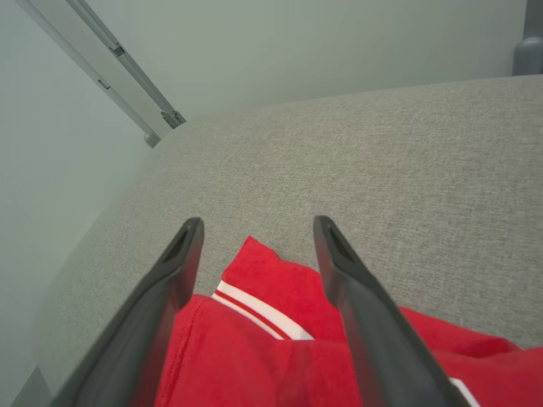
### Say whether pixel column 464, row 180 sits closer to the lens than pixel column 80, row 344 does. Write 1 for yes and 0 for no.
1

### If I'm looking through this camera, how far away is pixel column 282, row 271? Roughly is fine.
8 inches.

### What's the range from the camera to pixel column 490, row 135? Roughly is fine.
8 inches.

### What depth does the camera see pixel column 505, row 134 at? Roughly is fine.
8 inches.

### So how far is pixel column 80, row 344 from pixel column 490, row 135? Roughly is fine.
16 inches.

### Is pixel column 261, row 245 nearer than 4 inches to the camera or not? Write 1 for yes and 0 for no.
0

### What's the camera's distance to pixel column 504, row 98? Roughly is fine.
8 inches.

